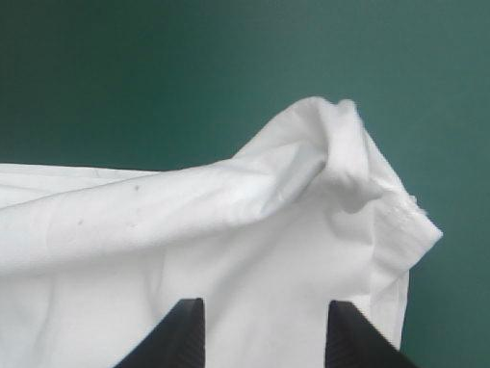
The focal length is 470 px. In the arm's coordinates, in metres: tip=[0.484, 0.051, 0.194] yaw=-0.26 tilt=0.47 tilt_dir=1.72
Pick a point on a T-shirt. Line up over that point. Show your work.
T-shirt: pixel (73, 257)
Where the gripper would land: (305, 293)
Offset right in the image: about -0.113 m
Offset up in the image: about 0.015 m
Image right, in the arm's axes = (cos(yaw), sin(yaw)) = (cos(-0.26), sin(-0.26)) = (0.966, -0.257)
Image up, in the arm's axes = (-sin(yaw), cos(yaw)) = (0.257, 0.966)
Move = offset right * image right + offset up * image up = -0.113 * (0.966, -0.257) + 0.015 * (0.257, 0.966) = (-0.105, 0.044) m
Target = tip + move = (0.484, 0.051) + (-0.105, 0.044) = (0.379, 0.095) m
Distance to move = sqrt((-0.105)^2 + 0.044^2) = 0.114 m
Lined up already (within 0.02 m)? 0.114 >= 0.02, so no
